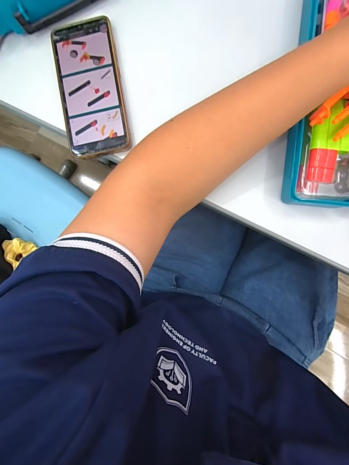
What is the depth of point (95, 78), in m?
0.267
